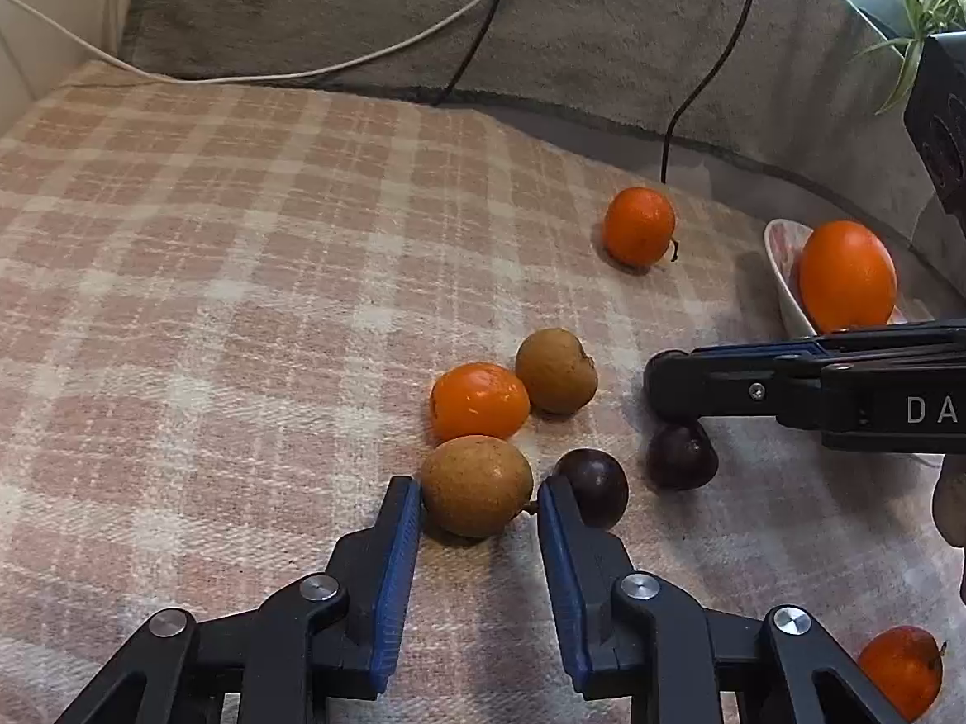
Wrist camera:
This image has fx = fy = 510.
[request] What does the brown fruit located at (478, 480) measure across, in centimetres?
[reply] Around 2.6 cm.
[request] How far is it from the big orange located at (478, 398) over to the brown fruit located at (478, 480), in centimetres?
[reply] Around 2.7 cm.
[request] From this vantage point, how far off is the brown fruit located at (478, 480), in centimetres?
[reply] Around 11.4 cm.
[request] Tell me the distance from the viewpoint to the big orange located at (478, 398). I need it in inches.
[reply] Around 5.3 in.
